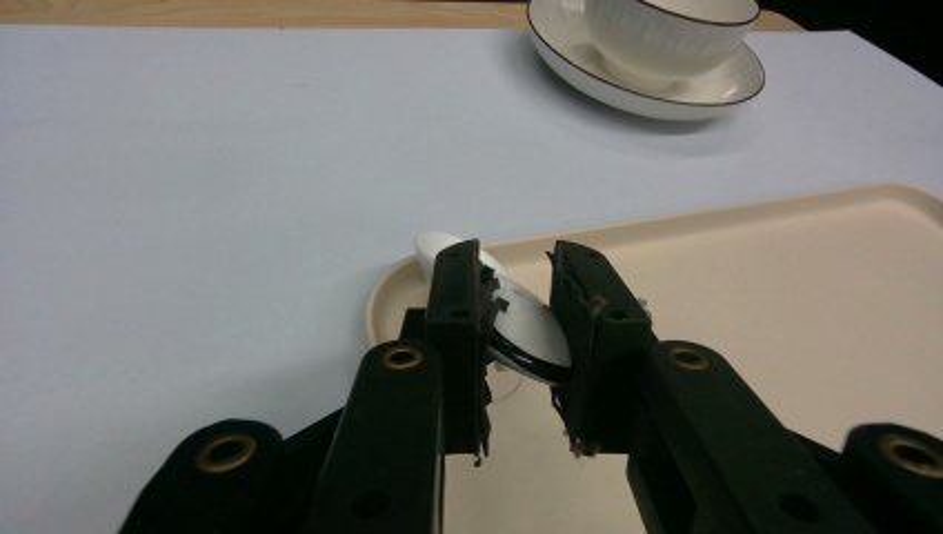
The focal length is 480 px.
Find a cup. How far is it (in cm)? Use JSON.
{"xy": [663, 38], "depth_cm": 29.8}
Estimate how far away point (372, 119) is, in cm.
29.5
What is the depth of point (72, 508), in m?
0.15
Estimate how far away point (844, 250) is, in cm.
28.3
